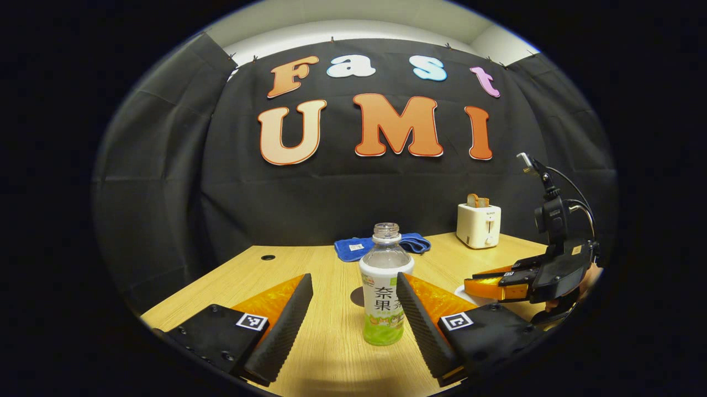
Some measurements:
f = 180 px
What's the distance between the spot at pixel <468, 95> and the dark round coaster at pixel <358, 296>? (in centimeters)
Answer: It's about 114.4 cm.
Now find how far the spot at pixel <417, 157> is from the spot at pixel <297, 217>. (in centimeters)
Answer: Close to 56.7 cm.
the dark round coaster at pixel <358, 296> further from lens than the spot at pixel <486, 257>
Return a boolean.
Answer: false
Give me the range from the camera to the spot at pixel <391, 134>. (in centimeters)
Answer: It's about 65.6 cm away.
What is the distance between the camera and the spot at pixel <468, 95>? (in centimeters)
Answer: Its depth is about 64.2 cm.
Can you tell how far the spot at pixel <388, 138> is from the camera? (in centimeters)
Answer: Around 65.8 cm.
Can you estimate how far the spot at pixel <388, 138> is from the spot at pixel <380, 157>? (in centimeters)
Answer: Looks like 9.5 cm.
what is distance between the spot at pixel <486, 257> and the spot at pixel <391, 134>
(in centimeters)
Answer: 63.2 cm
